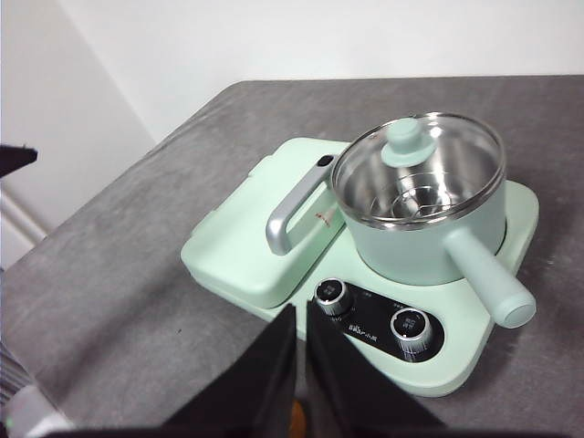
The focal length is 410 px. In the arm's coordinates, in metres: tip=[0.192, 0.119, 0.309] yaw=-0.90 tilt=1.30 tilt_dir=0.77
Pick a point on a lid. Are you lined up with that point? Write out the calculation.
Lid: at (380, 184)
Spot straight below the gripper: below the picture
Gap right in the picture: about 0.031 m
Gap up in the picture: about 0.277 m
Picture right, in the arm's axes = (cos(yaw), sin(yaw)) = (cos(-0.90), sin(-0.90)) = (0.622, -0.783)
Picture up, in the arm's axes = (-sin(yaw), cos(yaw)) = (0.783, 0.622)
Move = gap right * picture right + gap up * picture up = 0.031 * (0.622, -0.783) + 0.277 * (0.783, 0.622) = (0.236, 0.148) m
Goal = tip + move = (0.192, 0.119) + (0.236, 0.148) = (0.428, 0.267) m
Distance to move = sqrt(0.236^2 + 0.148^2) = 0.279 m
Lined up (within 0.02 m)? 0.279 >= 0.02, so no
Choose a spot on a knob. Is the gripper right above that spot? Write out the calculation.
Knob: at (411, 323)
Spot straight below the gripper: below the picture
Gap right in the picture: about 0.023 m
Gap up in the picture: about 0.144 m
Picture right, in the arm's axes = (cos(yaw), sin(yaw)) = (cos(-0.90), sin(-0.90)) = (0.622, -0.783)
Picture up, in the arm's axes = (-sin(yaw), cos(yaw)) = (0.783, 0.622)
Move = gap right * picture right + gap up * picture up = 0.023 * (0.622, -0.783) + 0.144 * (0.783, 0.622) = (0.127, 0.072) m
Goal = tip + move = (0.192, 0.119) + (0.127, 0.072) = (0.319, 0.191) m
Distance to move = sqrt(0.127^2 + 0.072^2) = 0.146 m
Lined up (within 0.02 m)? 0.146 >= 0.02, so no
